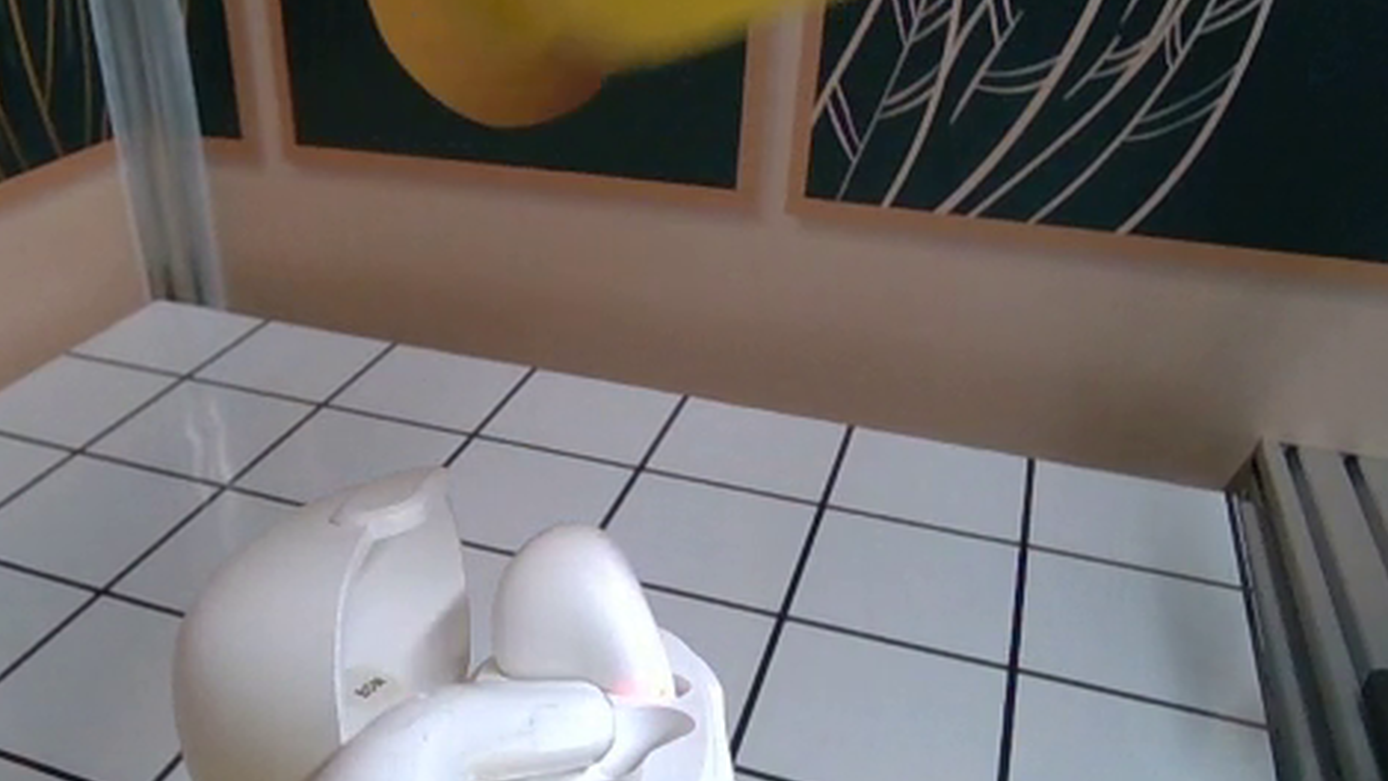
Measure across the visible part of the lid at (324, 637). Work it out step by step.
Real size: about 2.6 cm
Edge pixels: (185, 754), (457, 527)
Apparent size = sqrt((457 - 185)^2 + (754 - 527)^2) = 354 px
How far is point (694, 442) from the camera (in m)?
0.668
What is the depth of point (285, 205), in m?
0.831
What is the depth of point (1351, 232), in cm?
60.3
